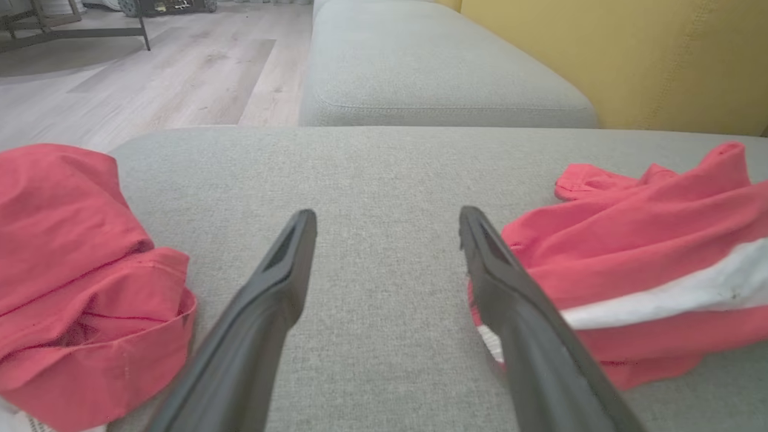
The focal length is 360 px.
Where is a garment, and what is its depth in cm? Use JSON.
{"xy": [683, 269], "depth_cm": 17.9}
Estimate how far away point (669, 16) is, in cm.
58.5
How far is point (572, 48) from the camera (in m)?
0.818
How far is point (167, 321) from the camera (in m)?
0.174
